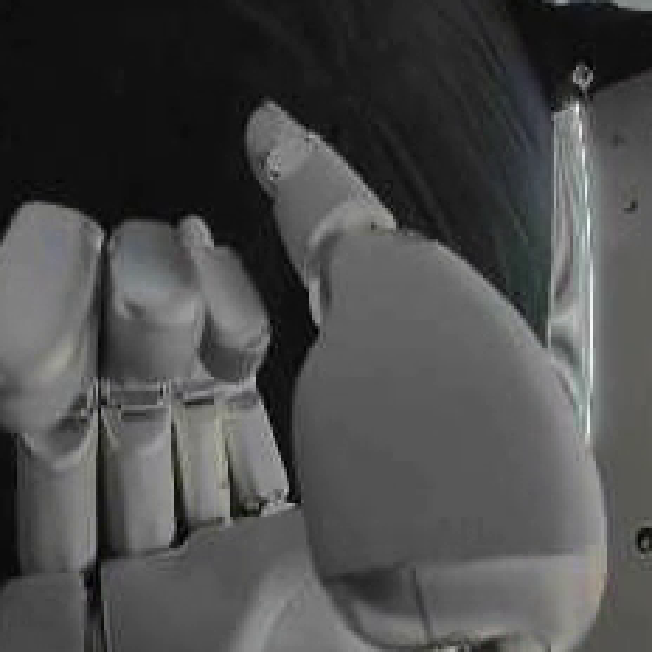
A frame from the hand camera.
depth to pixel x=397, y=71 - 1.1 m
camera range to pixel x=555, y=150 - 2.5 m
viewer distance to pixel x=422, y=158 - 1.1 m
pixel x=420, y=155 depth - 1.1 m
which nearer pixel x=591, y=88 or pixel x=504, y=51 - pixel x=504, y=51
measured depth of pixel x=451, y=209 - 1.2 m
point-to-point distance pixel x=591, y=88–pixel x=420, y=155 - 2.7 m
